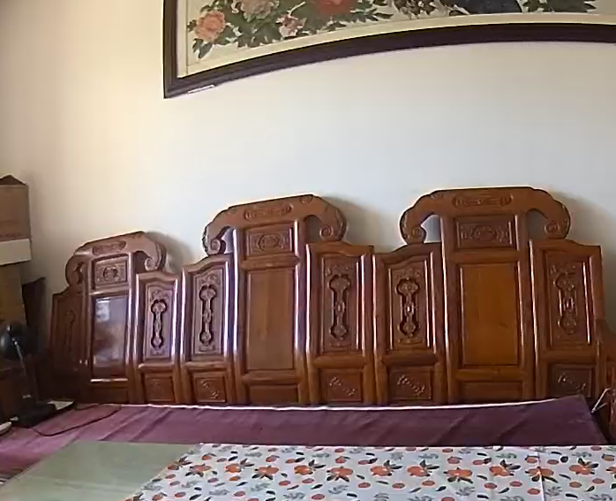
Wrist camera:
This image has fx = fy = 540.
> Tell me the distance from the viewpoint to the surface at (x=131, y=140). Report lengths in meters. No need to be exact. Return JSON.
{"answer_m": 2.1}
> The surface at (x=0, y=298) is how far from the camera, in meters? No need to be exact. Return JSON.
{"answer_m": 2.1}
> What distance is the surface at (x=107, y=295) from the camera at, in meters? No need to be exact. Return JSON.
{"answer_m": 2.1}
